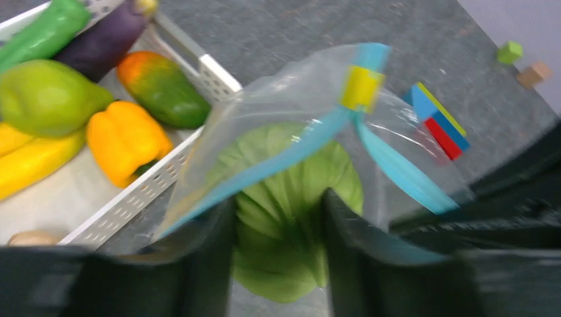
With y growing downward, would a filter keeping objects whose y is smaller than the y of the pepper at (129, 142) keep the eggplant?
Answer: Yes
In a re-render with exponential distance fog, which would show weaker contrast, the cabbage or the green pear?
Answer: The green pear
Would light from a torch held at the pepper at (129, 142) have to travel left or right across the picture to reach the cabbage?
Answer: Right
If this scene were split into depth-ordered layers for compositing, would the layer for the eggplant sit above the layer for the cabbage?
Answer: No
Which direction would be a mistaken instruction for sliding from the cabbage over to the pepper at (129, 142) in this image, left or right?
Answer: Right
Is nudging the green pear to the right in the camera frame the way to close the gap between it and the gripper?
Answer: Yes
